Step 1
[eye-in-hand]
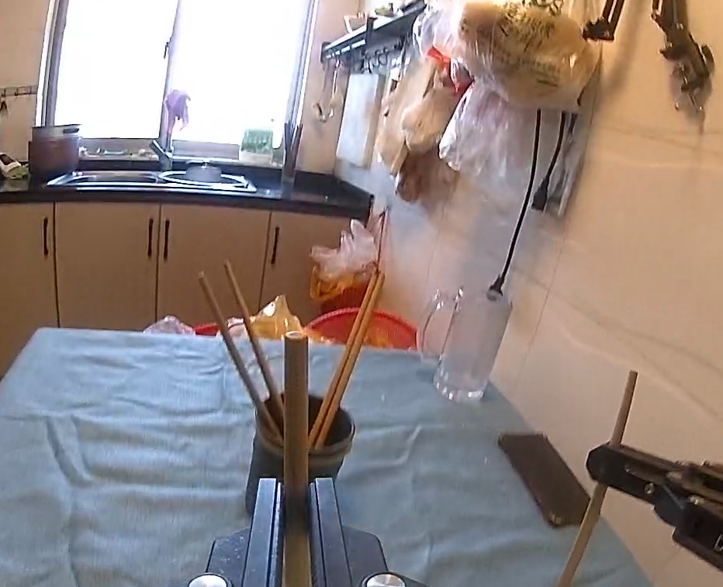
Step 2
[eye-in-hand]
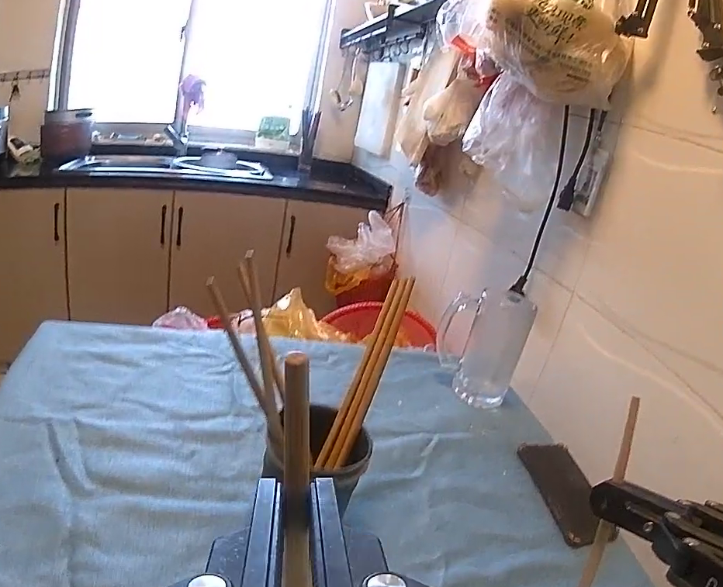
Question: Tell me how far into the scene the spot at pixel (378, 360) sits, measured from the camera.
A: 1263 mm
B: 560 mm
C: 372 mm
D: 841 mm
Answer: C

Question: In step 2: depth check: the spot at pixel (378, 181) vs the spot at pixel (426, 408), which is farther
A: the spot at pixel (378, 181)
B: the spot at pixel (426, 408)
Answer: A

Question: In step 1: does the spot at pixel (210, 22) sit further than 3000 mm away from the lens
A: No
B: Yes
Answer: A

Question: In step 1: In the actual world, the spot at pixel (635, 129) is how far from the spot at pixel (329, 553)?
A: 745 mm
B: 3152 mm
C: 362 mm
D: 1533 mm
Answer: A

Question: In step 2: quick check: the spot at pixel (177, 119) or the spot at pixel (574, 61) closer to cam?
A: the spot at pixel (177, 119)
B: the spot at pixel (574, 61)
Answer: B

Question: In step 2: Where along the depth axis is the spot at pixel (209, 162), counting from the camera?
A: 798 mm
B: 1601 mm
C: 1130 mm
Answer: B

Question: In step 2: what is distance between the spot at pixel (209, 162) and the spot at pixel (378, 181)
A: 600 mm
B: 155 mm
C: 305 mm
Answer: A

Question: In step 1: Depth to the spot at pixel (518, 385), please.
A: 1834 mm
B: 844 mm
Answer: B

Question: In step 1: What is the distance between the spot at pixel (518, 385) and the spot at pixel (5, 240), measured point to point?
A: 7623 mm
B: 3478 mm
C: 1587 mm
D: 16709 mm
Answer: C

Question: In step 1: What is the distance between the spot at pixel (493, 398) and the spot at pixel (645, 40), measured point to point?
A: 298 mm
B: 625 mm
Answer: B

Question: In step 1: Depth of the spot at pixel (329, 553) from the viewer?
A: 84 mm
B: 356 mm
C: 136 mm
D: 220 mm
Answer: A

